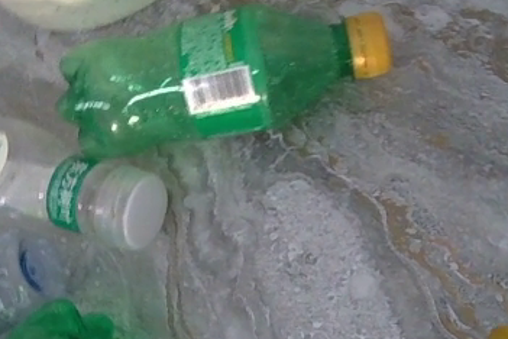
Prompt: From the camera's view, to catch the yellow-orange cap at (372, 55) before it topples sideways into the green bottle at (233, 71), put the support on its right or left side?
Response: left

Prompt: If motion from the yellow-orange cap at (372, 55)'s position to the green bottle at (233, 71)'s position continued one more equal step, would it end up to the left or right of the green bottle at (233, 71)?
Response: left

